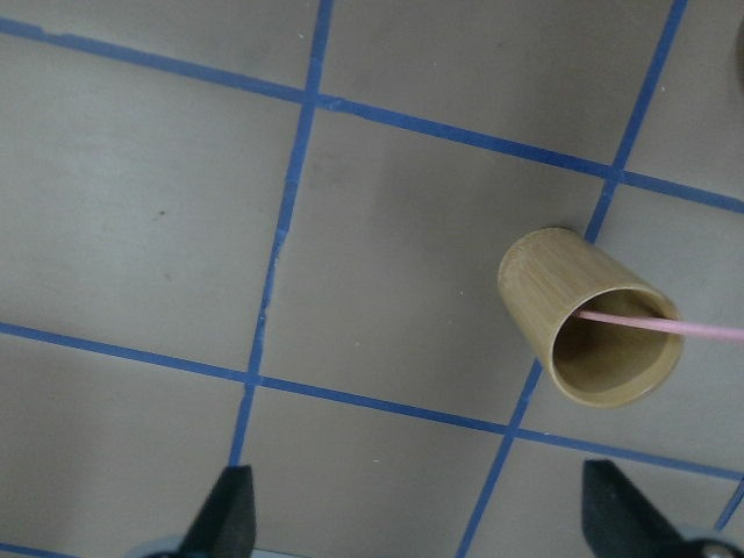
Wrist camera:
**If I wanted my jaws lined up with the wooden cup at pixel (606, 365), how far would I slide sideways?**
14.3 cm right.

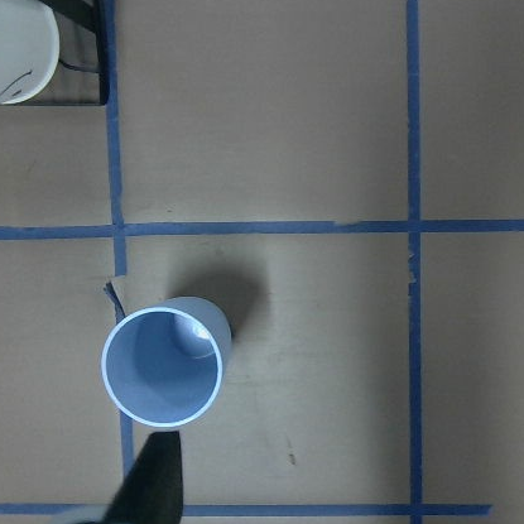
**If I wanted my jaws lined up with the cup at pixel (164, 356), how far would I slide sideways?**
12.4 cm left.

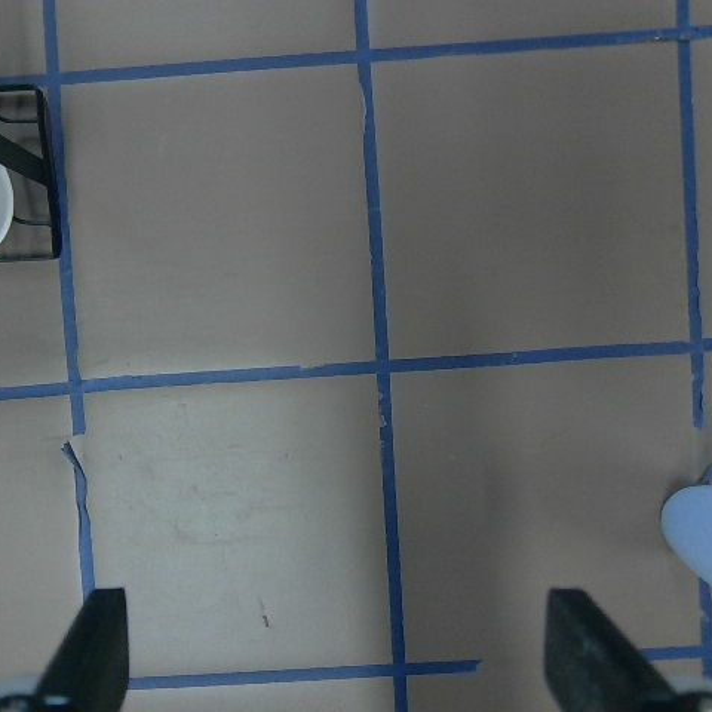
**If I wanted my jaws lined up with the cup at pixel (705, 519), how far would I slide sideways?**
27.5 cm right.

